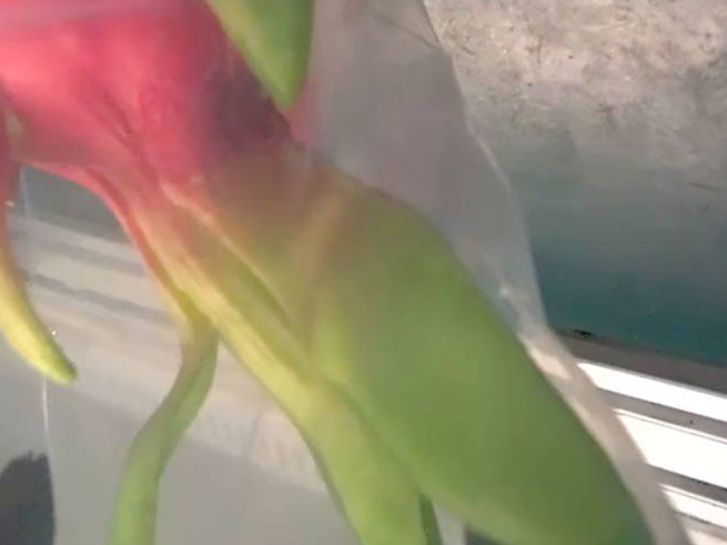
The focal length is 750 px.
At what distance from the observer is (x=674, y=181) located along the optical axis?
24.6 cm

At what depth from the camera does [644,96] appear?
0.762 feet

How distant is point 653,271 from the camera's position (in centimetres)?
26.9

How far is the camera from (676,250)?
0.26m

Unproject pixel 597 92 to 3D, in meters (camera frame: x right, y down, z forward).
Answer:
(0.069, -0.052, 0.237)

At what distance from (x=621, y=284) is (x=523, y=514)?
200 millimetres

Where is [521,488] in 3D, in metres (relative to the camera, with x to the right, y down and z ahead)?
(0.016, 0.021, 0.096)

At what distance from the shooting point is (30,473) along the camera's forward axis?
0.09 meters

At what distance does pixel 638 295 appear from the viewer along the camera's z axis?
0.908 ft

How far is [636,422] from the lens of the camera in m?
0.31

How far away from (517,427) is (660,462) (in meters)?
0.23

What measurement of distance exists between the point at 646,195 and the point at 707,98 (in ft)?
0.12

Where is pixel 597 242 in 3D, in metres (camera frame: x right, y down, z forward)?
(0.075, -0.012, 0.270)

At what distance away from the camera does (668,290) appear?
271 millimetres

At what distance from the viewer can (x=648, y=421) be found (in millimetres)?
304
